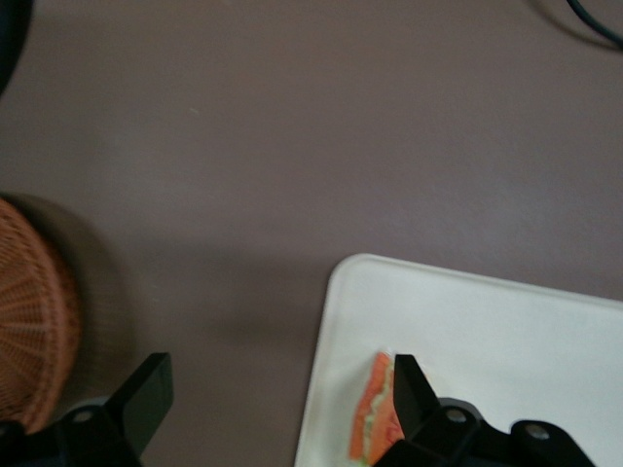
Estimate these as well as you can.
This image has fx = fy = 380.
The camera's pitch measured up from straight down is 7 degrees.
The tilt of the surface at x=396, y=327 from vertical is 89 degrees.
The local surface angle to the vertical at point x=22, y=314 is 88 degrees.
